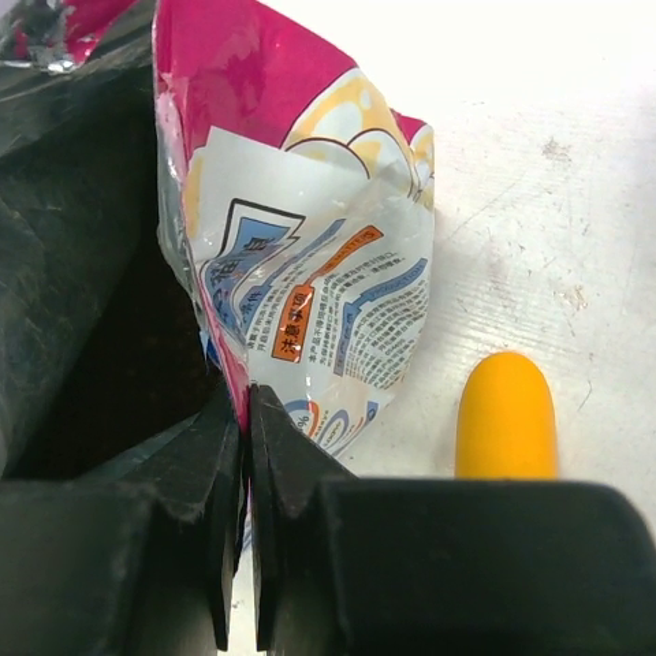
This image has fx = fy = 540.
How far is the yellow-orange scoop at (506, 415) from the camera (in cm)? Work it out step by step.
Actual span: about 5.5 cm
Edge pixels: (459, 414), (553, 416)
Span in pixels = sqrt((553 - 459)^2 + (416 - 414)^2) = 94 px
Distance = focal length * actual span / span in pixels = 540 * 5.5 / 94 = 31.6 cm
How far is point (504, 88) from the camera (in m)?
0.36
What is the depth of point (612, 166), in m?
0.34
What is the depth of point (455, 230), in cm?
36.8
